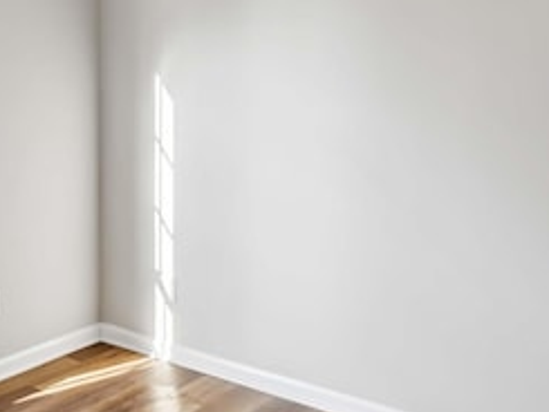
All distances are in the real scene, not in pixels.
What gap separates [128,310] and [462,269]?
1724mm

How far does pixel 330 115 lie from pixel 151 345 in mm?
1525

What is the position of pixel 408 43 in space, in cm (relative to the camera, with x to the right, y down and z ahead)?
(50, -63, 275)

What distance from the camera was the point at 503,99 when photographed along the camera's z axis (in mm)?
2613

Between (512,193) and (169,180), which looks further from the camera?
(169,180)

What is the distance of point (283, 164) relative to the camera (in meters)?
3.08

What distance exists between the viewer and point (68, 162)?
344cm

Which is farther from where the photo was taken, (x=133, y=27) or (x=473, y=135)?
(x=133, y=27)

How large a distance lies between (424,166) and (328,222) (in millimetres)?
468

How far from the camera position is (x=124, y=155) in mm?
3554

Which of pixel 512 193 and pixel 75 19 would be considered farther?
pixel 75 19

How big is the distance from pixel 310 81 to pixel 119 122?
3.67ft

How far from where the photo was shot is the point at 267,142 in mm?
3109

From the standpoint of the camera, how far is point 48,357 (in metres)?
3.40

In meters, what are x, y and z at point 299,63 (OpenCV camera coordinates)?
(0.10, -0.62, 2.99)

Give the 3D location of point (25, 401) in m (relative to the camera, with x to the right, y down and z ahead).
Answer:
(-1.08, 0.85, 2.95)

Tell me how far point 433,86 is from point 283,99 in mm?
639

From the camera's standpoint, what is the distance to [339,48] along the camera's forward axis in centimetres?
290

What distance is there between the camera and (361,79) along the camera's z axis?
286 cm

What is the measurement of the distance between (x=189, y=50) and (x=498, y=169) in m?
1.48

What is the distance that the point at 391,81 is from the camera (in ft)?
9.19
